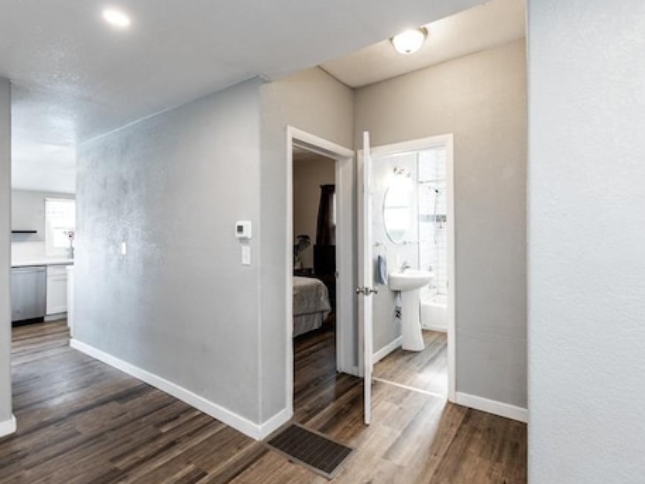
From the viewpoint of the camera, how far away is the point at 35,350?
410cm

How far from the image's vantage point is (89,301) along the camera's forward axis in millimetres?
3954

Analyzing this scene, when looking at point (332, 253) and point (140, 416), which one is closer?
point (140, 416)

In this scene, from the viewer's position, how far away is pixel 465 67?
108 inches

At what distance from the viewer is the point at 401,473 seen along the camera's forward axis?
6.30 feet

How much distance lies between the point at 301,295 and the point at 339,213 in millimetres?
1577

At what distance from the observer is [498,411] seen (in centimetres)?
253

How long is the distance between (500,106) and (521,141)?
11.9 inches

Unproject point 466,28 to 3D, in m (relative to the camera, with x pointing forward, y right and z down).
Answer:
(2.41, 0.93, -1.35)

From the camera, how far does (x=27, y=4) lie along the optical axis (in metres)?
1.74

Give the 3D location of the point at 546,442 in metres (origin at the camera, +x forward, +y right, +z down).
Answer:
(1.29, 0.85, 0.76)

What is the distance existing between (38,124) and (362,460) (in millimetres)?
3984

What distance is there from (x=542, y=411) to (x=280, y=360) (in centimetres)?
166

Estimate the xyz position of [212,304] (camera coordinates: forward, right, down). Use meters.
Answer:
(2.66, -0.82, 0.48)

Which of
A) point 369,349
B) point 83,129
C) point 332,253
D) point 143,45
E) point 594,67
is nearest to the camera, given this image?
point 594,67

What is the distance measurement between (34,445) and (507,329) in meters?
3.29

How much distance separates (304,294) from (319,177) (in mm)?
2697

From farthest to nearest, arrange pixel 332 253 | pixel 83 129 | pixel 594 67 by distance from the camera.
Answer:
pixel 332 253
pixel 83 129
pixel 594 67

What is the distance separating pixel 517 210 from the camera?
2510mm

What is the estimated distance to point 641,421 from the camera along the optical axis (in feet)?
3.72

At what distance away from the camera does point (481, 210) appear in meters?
2.66

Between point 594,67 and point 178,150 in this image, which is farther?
point 178,150

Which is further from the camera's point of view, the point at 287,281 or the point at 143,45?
the point at 287,281
